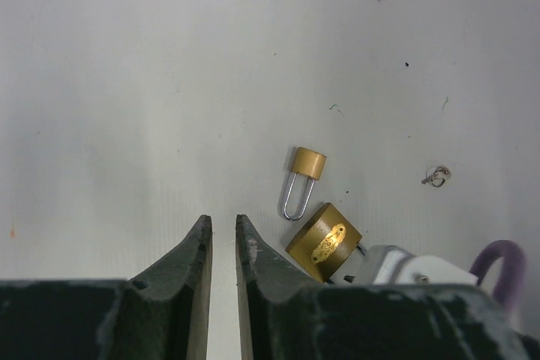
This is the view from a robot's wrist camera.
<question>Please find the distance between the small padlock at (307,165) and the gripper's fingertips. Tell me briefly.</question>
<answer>Estimated at 7.6 inches.</answer>
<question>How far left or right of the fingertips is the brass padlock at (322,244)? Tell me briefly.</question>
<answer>It's 3.8 inches to the right.</answer>
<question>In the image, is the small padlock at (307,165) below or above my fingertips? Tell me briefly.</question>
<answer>The small padlock at (307,165) appears above the fingertips in the image.</answer>
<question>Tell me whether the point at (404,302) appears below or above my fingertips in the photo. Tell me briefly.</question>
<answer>In the photo, the point at (404,302) is below the fingertips.</answer>
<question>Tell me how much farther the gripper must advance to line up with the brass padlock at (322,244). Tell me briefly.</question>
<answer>2.9 inches from the fingertips.</answer>
